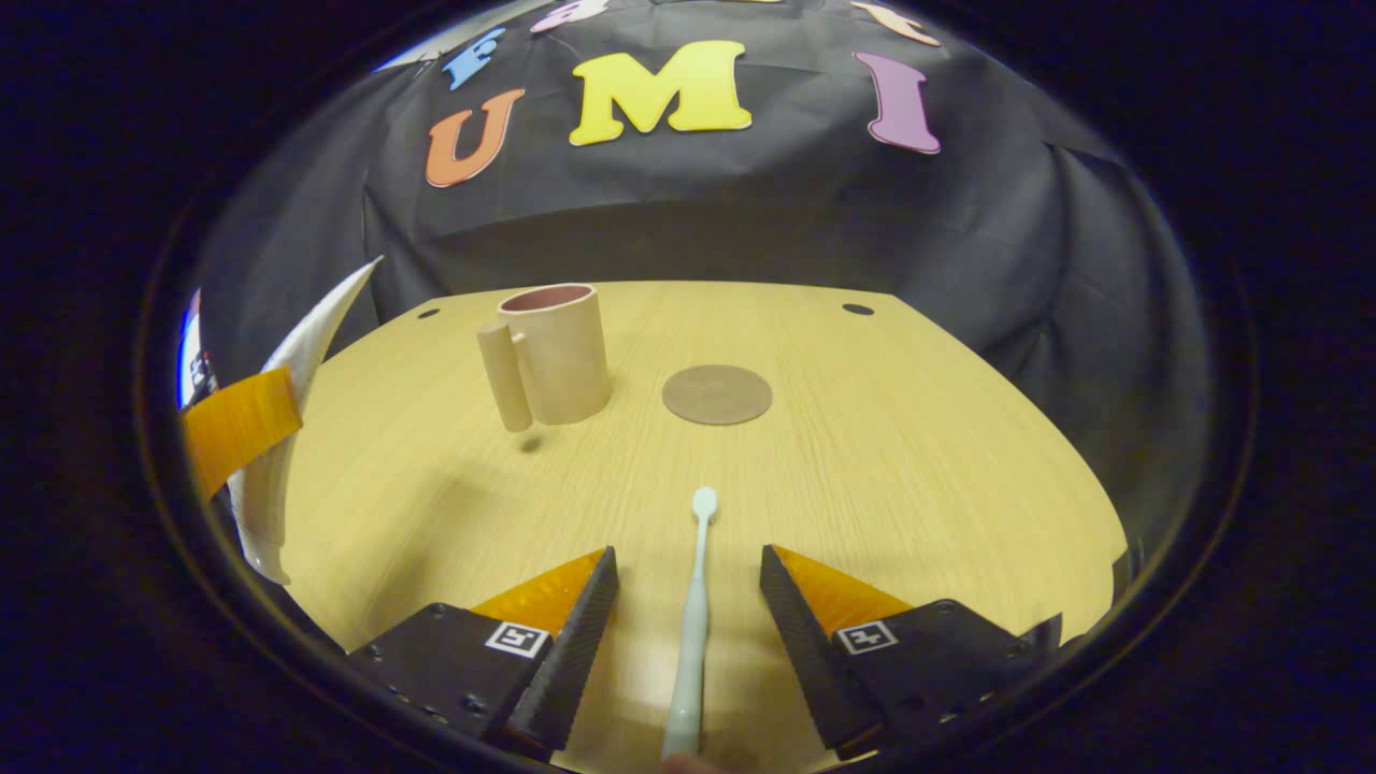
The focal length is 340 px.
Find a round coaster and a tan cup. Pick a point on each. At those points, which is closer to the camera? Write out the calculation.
Round coaster: pixel (714, 393), depth ≈ 29.8 cm
Tan cup: pixel (542, 345), depth ≈ 22.7 cm
Compare the depths: 22.7 < 29.8
Closer: tan cup
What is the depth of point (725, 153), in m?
0.478
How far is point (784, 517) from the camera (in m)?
0.183
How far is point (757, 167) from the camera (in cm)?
48.4
